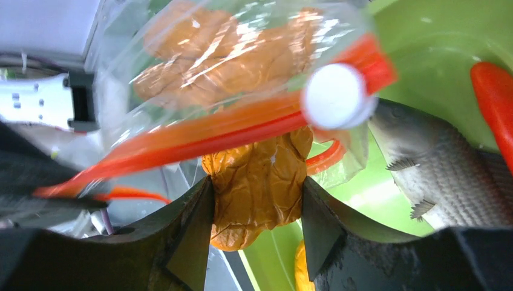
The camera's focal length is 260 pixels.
I need to center on the fish seen at 449,185. Shift left or right?
Answer: Right.
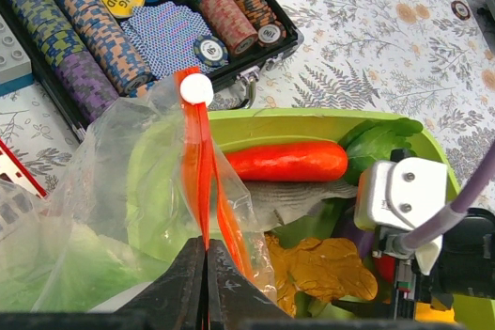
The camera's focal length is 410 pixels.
I need to center on the lime-green tray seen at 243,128. Shift left or right?
Answer: Right.
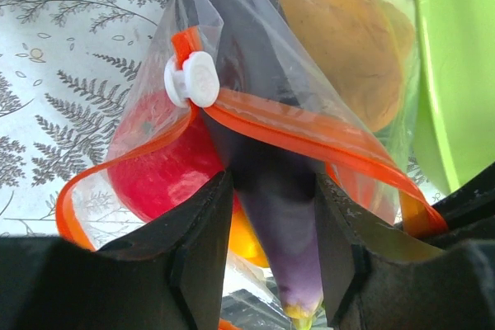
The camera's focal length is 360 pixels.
I need to center on the white slider. Shift left or right?
Answer: Left.
